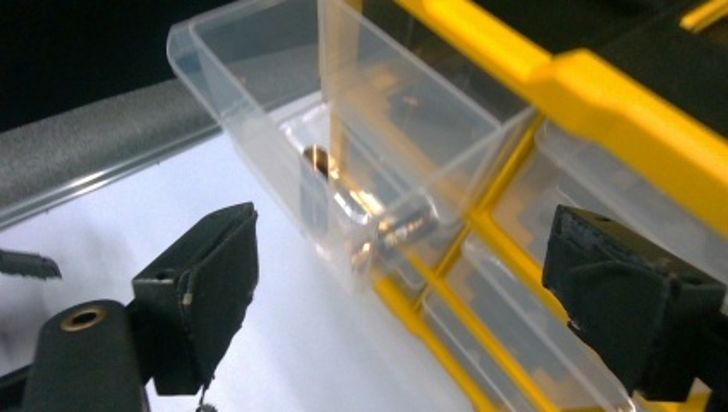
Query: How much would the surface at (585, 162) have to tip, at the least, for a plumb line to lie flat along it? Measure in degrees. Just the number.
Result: 37
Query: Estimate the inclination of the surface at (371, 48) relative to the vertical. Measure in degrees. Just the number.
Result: 4
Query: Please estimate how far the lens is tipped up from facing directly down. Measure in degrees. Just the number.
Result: 32
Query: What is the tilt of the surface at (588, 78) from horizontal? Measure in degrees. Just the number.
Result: 12
